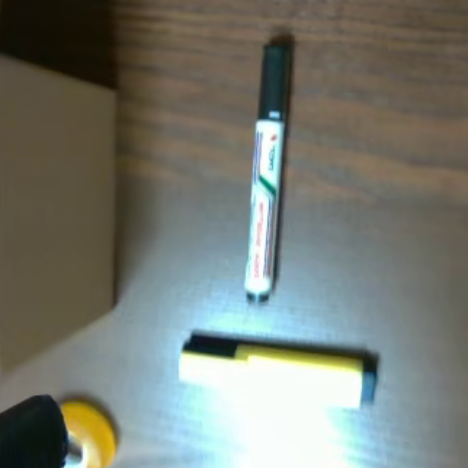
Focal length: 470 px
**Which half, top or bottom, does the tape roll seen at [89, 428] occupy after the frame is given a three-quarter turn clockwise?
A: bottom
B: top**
A

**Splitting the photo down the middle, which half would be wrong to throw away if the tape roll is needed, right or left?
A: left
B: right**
A

